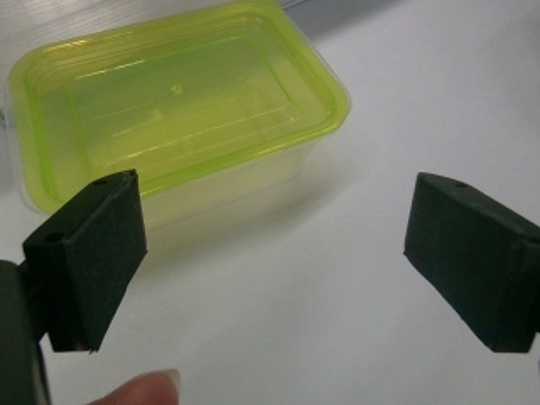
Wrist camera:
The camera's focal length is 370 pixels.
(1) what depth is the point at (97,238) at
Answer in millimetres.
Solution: 78 mm from the camera.
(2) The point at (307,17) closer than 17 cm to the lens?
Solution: No
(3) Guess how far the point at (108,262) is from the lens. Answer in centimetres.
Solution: Its depth is about 8.3 cm.
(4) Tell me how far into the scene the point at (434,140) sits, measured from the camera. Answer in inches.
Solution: Roughly 9.4 in.
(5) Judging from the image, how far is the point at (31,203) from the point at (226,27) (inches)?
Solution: Roughly 5.5 in.
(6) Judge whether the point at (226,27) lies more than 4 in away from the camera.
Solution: Yes
